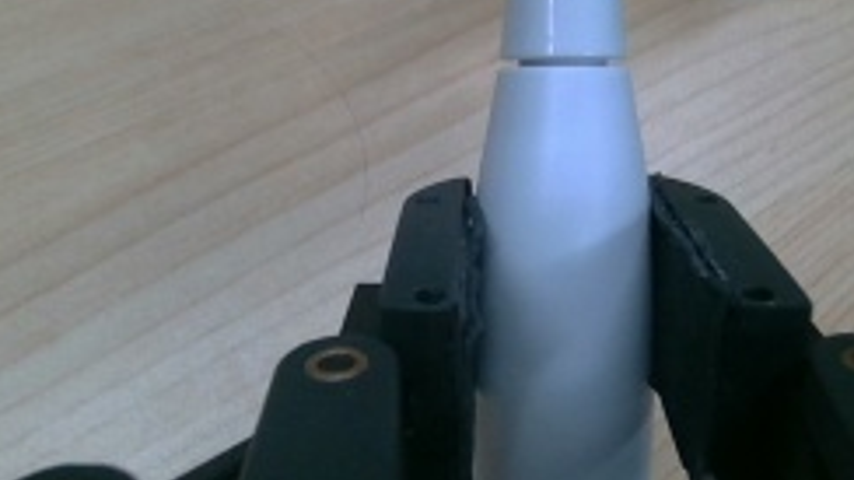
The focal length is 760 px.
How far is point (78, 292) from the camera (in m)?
0.170
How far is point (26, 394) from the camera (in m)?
0.162
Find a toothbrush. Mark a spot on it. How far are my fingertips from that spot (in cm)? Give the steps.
Where the fingertips would meet: at (544, 250), depth ≈ 11.4 cm
Toothbrush: at (565, 190), depth ≈ 9.3 cm
Forward = object depth − fingertip depth = 9.3 − 11.4 = -2.1 cm
Right of the fingertips ≈ 0.1 cm
Down from the fingertips ≈ -0.9 cm
Straight-line distance = √(forward² + right² + down²) = √((-2.1)² + 0.1² + (-0.9)²) = 2.3 cm
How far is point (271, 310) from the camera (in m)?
0.173
